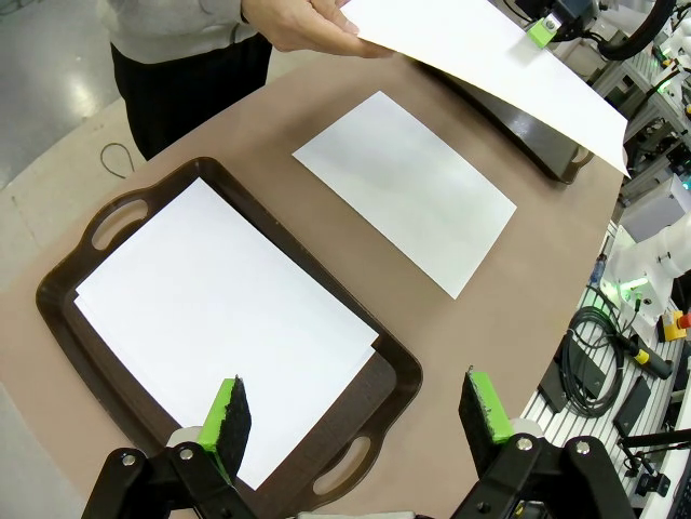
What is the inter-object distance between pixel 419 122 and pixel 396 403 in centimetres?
43.3

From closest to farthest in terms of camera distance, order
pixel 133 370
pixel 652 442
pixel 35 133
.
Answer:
pixel 133 370, pixel 652 442, pixel 35 133

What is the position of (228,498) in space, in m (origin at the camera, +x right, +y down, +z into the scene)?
(-0.027, 0.055, 0.076)

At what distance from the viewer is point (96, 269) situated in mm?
401

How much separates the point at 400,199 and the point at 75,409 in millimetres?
497

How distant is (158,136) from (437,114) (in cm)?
54.2

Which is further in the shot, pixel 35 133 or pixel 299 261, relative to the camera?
pixel 35 133

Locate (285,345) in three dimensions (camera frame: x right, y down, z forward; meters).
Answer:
(-0.064, 0.093, 0.425)

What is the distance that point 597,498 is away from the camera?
0.211 ft

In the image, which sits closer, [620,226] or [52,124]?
[620,226]

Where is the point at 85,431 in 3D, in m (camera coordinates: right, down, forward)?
(-0.287, 0.189, 0.338)

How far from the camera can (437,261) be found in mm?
516

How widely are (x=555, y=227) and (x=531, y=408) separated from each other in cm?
32.7

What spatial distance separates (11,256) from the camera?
3.764 feet

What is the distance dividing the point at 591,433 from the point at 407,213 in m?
0.60

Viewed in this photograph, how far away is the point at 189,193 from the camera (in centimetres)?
46.1

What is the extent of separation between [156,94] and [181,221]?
12.40 inches

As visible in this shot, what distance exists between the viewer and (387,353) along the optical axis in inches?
17.42

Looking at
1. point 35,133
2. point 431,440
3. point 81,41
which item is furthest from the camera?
point 81,41

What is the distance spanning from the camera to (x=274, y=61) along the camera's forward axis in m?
1.83

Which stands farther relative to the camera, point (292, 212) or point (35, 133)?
point (35, 133)

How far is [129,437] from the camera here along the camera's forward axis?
1.090 feet

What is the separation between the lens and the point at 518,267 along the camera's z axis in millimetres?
547
